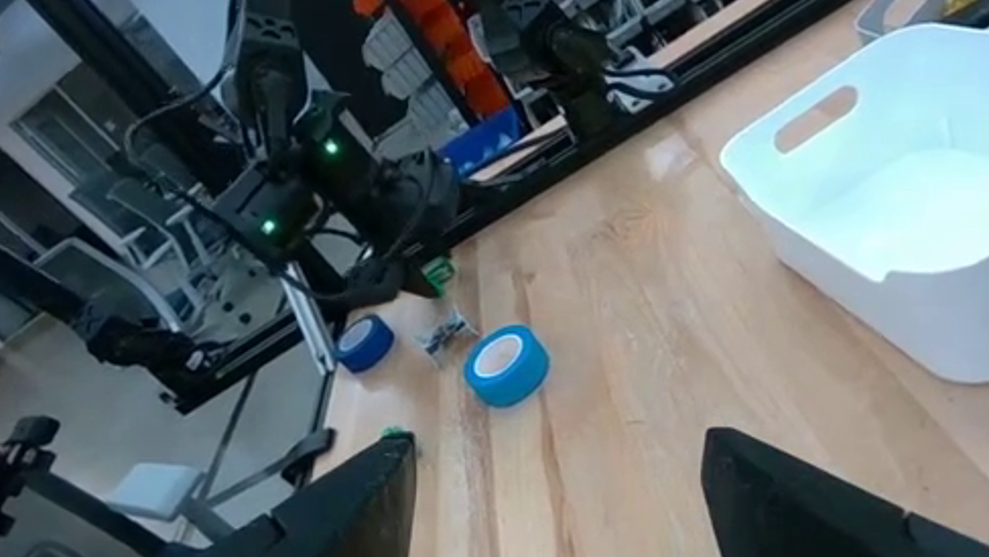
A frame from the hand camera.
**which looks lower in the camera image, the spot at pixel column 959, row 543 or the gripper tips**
The spot at pixel column 959, row 543

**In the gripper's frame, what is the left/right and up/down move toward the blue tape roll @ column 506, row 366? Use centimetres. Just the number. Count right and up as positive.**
-0.2, -12.7

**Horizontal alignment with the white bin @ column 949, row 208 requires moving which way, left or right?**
right

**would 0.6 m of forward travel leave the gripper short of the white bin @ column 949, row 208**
No

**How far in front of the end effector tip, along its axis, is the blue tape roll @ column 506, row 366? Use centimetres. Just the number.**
34.5

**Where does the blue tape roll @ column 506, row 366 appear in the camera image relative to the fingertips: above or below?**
Above

